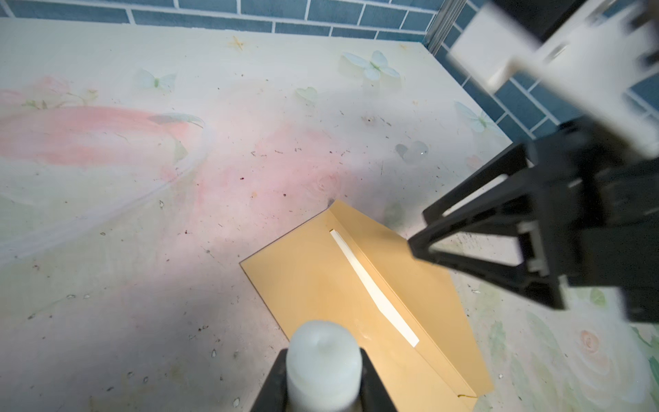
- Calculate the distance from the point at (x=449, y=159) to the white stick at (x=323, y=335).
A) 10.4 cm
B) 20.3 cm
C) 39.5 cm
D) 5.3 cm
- C
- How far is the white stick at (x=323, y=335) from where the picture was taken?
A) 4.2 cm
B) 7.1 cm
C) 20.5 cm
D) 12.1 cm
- B
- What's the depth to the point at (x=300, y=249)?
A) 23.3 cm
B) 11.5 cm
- A
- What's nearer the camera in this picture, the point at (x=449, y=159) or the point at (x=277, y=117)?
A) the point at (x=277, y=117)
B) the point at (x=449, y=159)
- A
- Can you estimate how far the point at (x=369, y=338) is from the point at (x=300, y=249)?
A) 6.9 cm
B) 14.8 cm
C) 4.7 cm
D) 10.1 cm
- D
